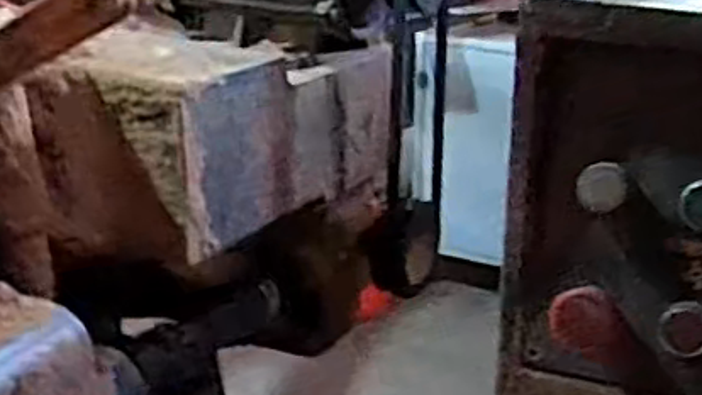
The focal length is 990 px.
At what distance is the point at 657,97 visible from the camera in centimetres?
50.8

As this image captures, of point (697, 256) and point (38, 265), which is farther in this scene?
point (38, 265)

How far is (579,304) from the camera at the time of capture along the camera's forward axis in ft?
1.774

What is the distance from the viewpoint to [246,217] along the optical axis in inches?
31.63

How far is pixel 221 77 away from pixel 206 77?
0.049 feet

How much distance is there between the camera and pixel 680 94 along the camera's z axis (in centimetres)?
50.1

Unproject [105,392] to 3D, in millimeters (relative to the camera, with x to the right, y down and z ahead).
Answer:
(-186, 149, 772)

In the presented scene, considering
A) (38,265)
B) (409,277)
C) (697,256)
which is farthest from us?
(409,277)

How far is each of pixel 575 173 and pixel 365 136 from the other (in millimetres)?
428

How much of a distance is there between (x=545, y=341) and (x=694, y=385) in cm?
9.1

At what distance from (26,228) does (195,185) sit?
0.120 metres

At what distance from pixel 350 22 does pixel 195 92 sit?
22.5cm

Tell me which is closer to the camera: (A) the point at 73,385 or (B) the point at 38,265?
(A) the point at 73,385

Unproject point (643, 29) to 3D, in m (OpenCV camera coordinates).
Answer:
(0.149, -0.085, 0.494)

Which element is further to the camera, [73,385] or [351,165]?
[351,165]

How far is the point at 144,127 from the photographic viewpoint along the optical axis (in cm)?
72.6

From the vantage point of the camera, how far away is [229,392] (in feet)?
7.701

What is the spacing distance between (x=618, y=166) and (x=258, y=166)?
1.150ft

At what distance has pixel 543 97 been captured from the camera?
53.7cm

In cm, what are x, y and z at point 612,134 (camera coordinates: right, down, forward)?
(14.3, -3.4, 52.9)

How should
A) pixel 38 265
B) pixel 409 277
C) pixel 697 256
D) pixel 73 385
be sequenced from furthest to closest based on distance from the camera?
1. pixel 409 277
2. pixel 38 265
3. pixel 73 385
4. pixel 697 256

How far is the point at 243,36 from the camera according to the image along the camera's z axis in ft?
3.001

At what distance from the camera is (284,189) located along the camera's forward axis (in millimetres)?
853
